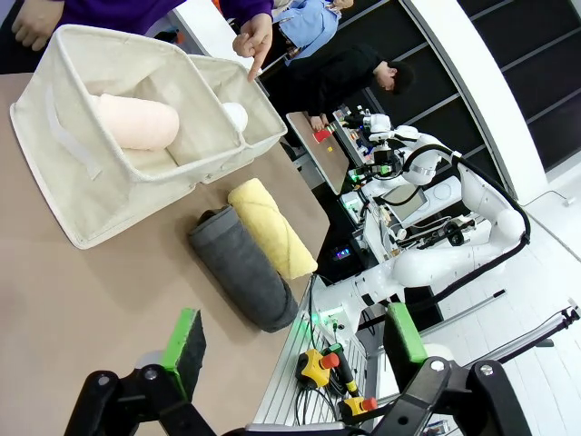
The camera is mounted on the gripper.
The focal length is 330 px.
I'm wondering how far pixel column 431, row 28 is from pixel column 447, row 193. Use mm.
2240 millimetres.
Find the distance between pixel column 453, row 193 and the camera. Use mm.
3923 millimetres.
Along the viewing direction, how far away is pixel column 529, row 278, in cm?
273.3 centimetres.
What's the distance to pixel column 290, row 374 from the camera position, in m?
0.777 metres.
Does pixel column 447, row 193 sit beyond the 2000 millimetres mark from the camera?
Yes.
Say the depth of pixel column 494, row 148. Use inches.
152.8 inches.
